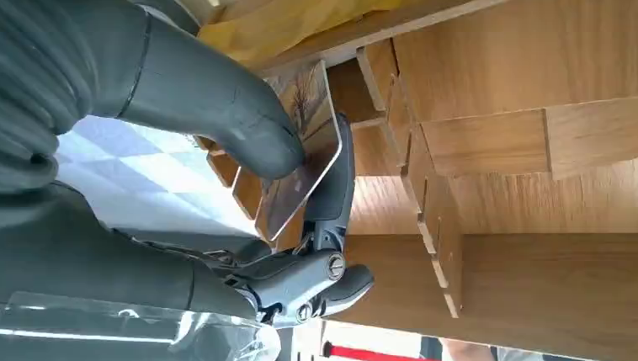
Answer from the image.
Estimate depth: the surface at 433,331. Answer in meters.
approximately 0.232 m

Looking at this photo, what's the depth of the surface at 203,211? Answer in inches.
approximately 126.9 in

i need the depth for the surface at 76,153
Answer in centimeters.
approximately 263.2 cm

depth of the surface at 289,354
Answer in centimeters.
approximately 123.0 cm

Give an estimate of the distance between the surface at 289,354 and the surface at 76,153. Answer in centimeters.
approximately 234.1 cm

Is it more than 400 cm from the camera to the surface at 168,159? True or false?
false

